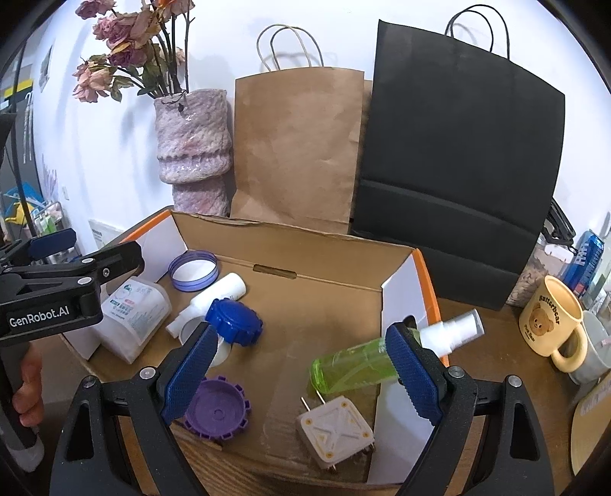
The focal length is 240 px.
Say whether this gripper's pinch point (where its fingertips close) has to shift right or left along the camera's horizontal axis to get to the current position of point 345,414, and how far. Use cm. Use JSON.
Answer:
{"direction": "right", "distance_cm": 2.7}

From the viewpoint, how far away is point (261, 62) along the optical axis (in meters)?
0.28

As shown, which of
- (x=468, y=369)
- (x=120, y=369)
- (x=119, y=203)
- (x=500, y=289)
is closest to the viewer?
(x=120, y=369)

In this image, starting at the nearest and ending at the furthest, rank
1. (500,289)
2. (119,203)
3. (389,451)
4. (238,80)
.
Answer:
(389,451), (500,289), (238,80), (119,203)

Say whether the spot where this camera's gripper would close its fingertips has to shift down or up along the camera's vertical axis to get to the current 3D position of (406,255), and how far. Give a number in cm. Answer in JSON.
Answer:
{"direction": "up", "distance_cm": 4.1}

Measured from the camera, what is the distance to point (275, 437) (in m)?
0.14

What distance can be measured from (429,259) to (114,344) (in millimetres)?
349

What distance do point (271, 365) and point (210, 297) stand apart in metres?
0.09

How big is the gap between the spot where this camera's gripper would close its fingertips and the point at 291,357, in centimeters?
8.8

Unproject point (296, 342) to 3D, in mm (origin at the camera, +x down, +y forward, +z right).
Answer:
(80, 213, -5)

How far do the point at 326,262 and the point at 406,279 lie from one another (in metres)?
0.09

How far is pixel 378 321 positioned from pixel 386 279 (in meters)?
0.05

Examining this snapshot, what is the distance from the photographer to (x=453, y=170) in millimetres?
198

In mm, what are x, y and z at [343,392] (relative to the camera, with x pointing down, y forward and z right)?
(110, 169, 34)

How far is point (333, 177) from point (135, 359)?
0.31m

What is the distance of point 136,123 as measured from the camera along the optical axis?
0.41 m

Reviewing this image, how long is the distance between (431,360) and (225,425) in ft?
0.49

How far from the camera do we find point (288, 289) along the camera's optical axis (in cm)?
27.3

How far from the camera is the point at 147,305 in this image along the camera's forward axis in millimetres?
184

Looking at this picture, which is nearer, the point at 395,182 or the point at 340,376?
the point at 340,376

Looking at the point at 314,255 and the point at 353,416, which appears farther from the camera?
the point at 314,255

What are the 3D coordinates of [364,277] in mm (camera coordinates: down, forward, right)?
(23, 269, 73)

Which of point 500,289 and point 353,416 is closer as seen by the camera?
point 353,416

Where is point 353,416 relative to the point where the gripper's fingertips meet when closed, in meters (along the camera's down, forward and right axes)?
(0.067, -0.003, 0.033)

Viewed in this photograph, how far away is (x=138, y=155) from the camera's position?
0.47 m

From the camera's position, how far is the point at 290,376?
0.599ft

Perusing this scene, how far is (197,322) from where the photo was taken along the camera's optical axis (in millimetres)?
195
